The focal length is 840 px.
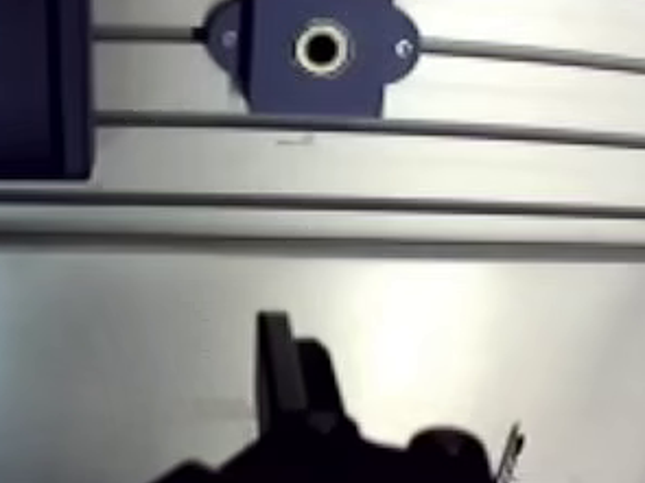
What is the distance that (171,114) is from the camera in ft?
1.560

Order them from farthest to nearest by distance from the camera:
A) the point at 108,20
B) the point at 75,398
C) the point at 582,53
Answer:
the point at 75,398 → the point at 582,53 → the point at 108,20

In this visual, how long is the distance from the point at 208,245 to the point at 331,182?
8.3 cm

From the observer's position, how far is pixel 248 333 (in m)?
0.529

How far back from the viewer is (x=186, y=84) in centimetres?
46.3

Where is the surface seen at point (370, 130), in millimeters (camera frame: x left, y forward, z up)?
(-29, 493, 65)

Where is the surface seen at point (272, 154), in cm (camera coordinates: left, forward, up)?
(2.9, 48.9, 5.1)

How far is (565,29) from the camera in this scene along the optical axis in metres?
0.479

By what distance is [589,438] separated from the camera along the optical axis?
0.616 m

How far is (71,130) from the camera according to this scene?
43.4 cm

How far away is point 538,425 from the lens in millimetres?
601

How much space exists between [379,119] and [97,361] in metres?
0.236

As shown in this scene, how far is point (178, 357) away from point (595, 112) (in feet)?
1.013

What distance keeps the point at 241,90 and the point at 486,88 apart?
5.74 inches

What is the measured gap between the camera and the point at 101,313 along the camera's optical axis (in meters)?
0.508

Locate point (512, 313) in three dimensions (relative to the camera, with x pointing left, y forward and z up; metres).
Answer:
(-0.128, 0.552, -0.048)

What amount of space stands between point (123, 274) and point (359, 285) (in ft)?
0.479

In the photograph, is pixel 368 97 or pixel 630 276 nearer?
pixel 368 97

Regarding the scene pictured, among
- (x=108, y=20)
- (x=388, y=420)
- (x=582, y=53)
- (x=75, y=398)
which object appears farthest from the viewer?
(x=388, y=420)

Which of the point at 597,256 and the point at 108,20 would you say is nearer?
the point at 108,20

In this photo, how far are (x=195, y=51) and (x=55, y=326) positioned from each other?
195mm

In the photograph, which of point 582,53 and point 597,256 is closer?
point 582,53

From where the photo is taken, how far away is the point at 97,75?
17.81 inches
